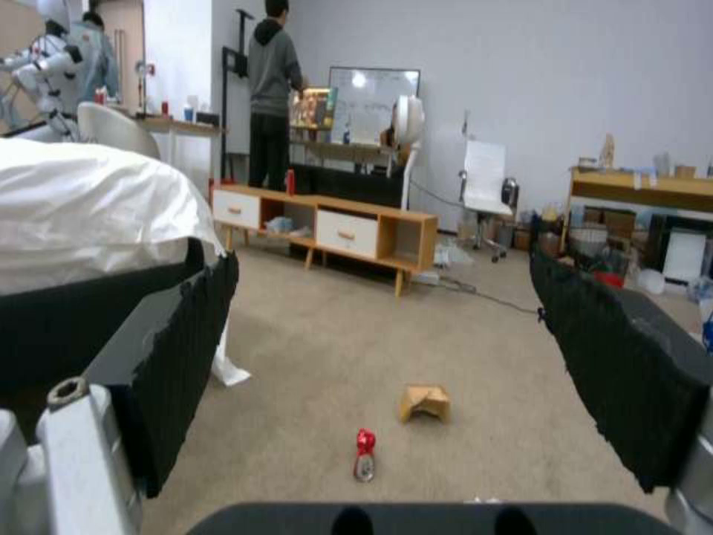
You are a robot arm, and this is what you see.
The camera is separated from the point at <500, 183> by 376 cm.
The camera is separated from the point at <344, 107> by 525 cm.
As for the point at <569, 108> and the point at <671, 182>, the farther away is the point at <569, 108>.
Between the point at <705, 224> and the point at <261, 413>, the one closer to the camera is the point at <261, 413>.
